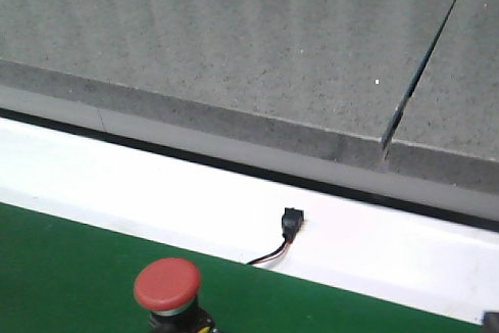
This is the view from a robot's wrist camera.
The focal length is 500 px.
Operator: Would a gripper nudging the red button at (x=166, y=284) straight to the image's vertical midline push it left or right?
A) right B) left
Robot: A) right
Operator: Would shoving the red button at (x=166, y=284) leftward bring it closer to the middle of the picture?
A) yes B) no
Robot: B) no
